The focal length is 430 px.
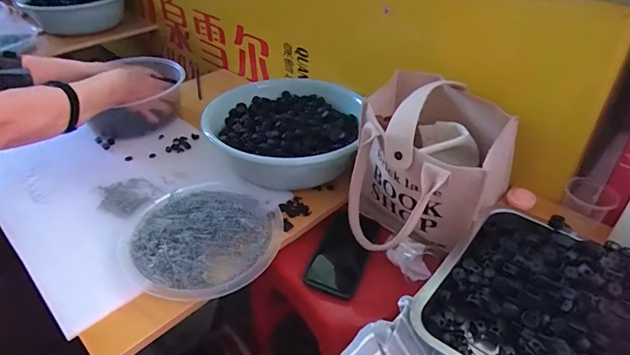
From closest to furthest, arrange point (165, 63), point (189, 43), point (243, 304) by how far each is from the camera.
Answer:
1. point (243, 304)
2. point (165, 63)
3. point (189, 43)

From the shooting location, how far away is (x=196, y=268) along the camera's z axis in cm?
58.2

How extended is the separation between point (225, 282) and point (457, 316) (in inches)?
11.53

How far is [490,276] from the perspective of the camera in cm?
49.2

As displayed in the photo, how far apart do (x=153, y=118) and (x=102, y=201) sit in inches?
8.38

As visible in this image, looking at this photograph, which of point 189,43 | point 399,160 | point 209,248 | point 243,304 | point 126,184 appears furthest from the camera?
point 189,43

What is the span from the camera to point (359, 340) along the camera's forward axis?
459 mm

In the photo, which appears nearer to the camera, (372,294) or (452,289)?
(452,289)

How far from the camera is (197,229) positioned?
2.037ft

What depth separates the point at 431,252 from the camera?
2.041 ft

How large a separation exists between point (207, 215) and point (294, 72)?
1.376 ft

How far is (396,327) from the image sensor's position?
1.533 feet

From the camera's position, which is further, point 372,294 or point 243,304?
point 243,304

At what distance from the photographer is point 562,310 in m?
0.452

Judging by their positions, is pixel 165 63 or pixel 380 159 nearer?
pixel 380 159

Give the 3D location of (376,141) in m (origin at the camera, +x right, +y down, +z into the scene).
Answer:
(0.086, -0.050, 0.598)

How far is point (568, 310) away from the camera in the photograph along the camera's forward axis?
1.477ft

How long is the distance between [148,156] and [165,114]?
114mm

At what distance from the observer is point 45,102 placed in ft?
2.036

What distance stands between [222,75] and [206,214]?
1.775 ft

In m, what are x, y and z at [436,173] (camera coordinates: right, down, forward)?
(0.147, -0.005, 0.516)

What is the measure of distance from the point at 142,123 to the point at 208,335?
1.427 ft

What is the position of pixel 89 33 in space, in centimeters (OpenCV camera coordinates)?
(-63.8, -40.6, 120.8)
